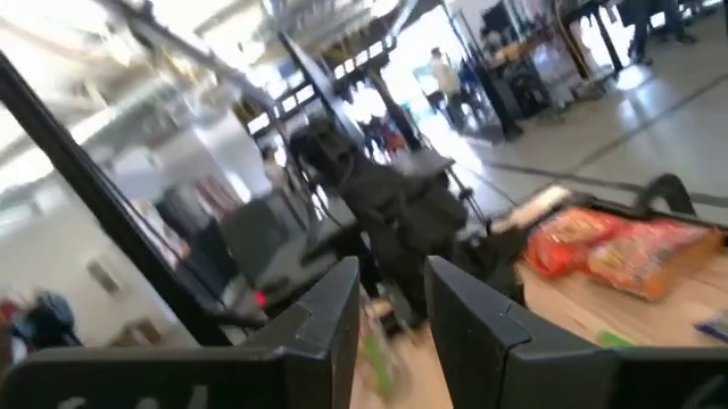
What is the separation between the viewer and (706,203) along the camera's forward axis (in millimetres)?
1737

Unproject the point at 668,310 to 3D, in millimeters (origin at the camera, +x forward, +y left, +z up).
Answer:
(431, -363, -122)

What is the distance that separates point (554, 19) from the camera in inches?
161.99

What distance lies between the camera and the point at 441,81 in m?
4.92

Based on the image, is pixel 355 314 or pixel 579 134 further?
pixel 579 134

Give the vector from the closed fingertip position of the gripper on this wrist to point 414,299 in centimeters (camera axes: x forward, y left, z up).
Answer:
(59.2, -9.1, -15.7)

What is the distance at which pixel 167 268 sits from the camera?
625 millimetres

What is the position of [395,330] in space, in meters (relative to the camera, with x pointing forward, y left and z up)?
(0.695, -0.065, -0.232)

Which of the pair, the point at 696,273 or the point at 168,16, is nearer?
the point at 696,273

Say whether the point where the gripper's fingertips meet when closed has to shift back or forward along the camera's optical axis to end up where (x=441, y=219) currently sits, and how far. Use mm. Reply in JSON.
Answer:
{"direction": "forward", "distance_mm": 305}

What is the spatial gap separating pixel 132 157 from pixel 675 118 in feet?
16.99

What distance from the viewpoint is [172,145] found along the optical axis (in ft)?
14.27

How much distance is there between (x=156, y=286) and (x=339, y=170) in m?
0.38

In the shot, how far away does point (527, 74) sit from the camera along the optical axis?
461.2cm

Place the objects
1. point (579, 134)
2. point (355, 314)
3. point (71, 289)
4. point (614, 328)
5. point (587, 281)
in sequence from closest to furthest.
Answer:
point (355, 314), point (614, 328), point (587, 281), point (579, 134), point (71, 289)

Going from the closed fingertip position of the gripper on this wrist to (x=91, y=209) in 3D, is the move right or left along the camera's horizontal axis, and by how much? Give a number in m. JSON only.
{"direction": "left", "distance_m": 0.439}

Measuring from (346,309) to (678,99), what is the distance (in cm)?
387.5

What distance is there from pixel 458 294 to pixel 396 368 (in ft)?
1.89

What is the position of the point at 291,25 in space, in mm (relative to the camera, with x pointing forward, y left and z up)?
(4525, 853, 2242)

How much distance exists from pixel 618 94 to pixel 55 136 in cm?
452.9

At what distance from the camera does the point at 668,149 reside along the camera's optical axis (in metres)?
2.34

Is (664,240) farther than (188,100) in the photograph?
No

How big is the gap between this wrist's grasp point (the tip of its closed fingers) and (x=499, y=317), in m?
0.04

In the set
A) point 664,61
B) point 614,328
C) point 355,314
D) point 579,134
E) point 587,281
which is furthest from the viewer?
point 664,61

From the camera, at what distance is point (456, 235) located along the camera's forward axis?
1.384 ft

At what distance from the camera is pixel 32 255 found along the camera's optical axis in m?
4.07

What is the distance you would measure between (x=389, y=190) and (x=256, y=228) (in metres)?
1.74
